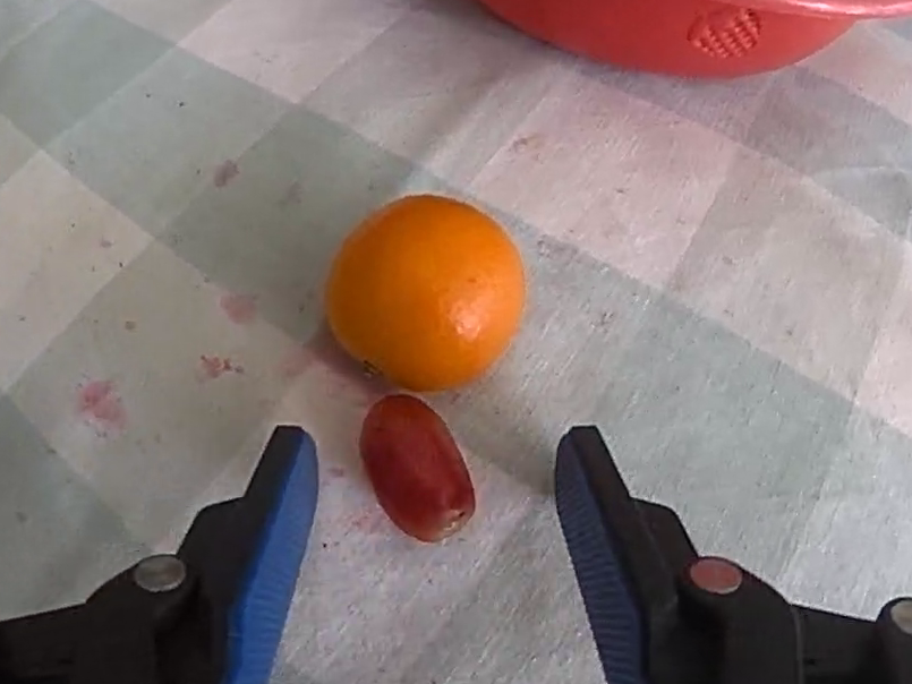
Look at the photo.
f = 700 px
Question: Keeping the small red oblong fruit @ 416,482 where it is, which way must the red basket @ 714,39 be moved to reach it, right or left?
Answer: Left.

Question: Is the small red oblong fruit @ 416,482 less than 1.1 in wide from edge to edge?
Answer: Yes.

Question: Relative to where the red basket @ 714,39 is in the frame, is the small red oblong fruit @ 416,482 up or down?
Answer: Down.

